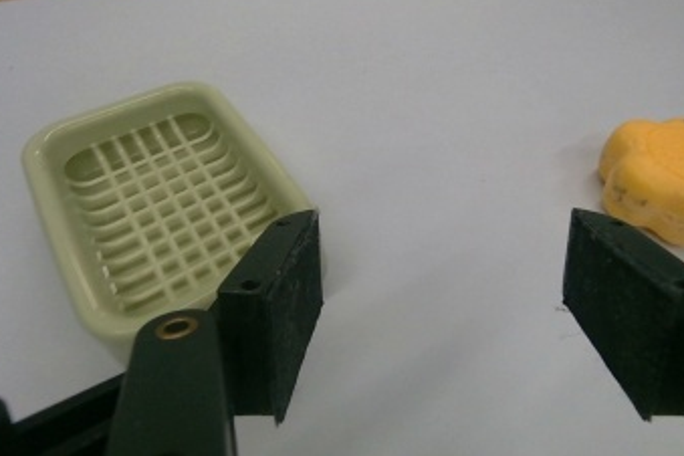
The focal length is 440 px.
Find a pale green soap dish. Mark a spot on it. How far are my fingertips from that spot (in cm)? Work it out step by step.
Where the fingertips would meet: at (435, 245), depth ≈ 11.4 cm
Pale green soap dish: at (160, 184), depth ≈ 19.1 cm
Ahead = object depth − fingertip depth = 19.1 − 11.4 = 7.7 cm
Right of the fingertips ≈ -11.3 cm
Down from the fingertips ≈ -2.1 cm
Total distance = √(ahead² + right² + down²) = √(7.7² + (-11.3)² + (-2.1)²) = 13.8 cm
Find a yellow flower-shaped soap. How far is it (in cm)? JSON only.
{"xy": [678, 180], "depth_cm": 18.8}
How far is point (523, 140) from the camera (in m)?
0.249
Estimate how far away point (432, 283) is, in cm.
18.8
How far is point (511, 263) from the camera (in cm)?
19.7
